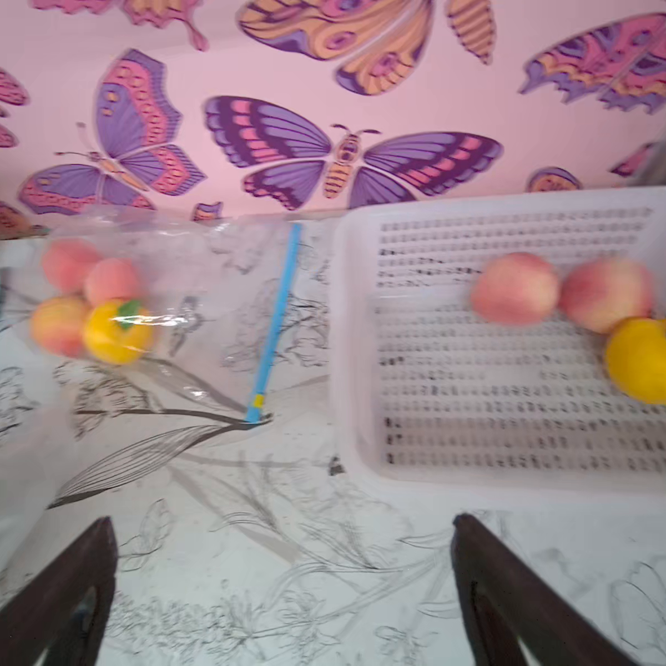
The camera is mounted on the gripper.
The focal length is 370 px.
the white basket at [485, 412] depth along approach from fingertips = 23 centimeters
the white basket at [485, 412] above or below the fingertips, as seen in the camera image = Above
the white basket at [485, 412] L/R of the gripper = Right
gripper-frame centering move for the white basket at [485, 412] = Right: 19 centimeters; down: 14 centimeters
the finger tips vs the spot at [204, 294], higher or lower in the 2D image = Lower
